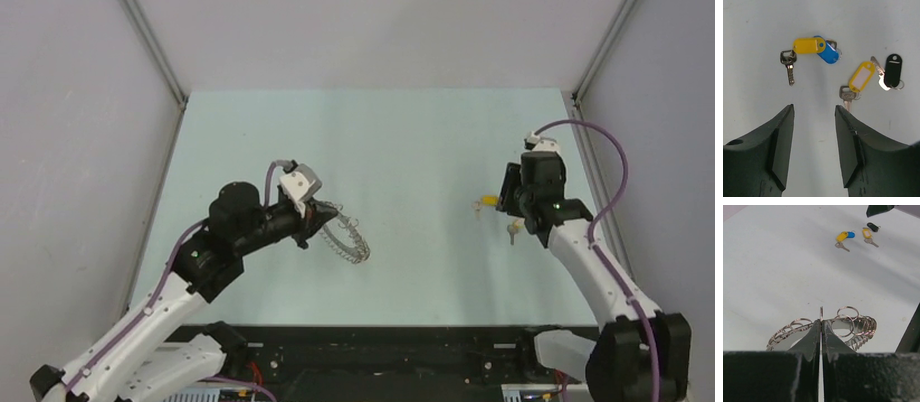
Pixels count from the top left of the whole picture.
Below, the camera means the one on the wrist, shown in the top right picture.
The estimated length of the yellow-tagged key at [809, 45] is 1.9 in.
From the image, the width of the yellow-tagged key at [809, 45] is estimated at 0.9 in.
